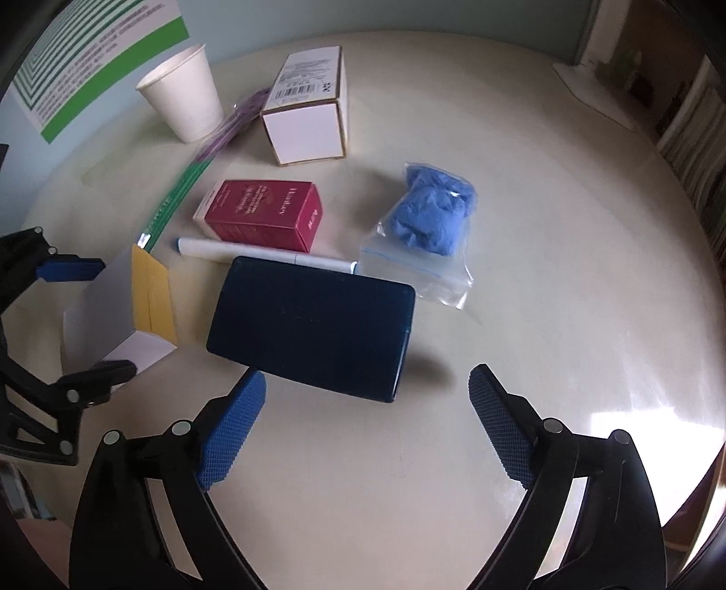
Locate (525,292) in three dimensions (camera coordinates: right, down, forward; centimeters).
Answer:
(8.0, -0.1, 12.4)

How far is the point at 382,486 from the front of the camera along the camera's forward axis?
9.7 cm

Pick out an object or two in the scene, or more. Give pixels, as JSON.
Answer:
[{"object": "dark blue case", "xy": [313, 327]}]

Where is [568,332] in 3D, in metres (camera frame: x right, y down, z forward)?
(0.105, 0.019, 0.115)

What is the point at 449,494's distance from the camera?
0.308 feet

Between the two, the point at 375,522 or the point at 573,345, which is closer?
the point at 375,522

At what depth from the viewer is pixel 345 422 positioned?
0.109 m

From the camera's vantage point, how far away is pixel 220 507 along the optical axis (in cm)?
9.2

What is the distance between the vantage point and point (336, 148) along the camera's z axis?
0.153 m

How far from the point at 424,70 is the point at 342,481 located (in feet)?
1.093

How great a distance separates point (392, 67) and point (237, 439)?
12.52 inches

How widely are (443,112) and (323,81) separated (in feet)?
0.341

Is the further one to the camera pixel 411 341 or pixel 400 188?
pixel 400 188

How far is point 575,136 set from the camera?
17.2 cm

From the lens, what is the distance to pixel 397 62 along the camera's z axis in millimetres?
216

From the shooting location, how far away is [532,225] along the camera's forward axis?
0.137 meters

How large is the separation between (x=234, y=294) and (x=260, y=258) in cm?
2.3

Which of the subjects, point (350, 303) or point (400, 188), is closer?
point (350, 303)
